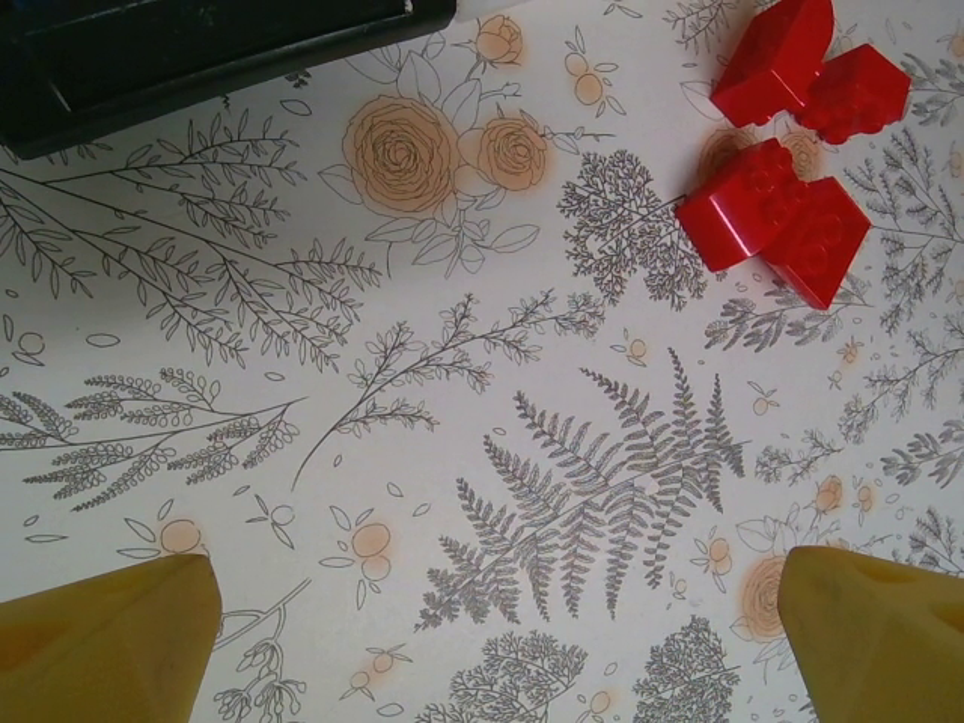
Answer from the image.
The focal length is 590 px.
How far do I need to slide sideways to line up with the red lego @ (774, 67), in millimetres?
Around 106 millimetres to the right.
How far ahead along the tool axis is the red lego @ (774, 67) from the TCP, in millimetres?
I'd say 178 millimetres.
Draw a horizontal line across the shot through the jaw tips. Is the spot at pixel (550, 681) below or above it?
In the shot, the spot at pixel (550, 681) is below the jaw tips.
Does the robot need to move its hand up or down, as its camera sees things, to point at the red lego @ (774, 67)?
It's up.
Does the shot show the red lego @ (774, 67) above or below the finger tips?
The red lego @ (774, 67) appears above the finger tips in the shot.
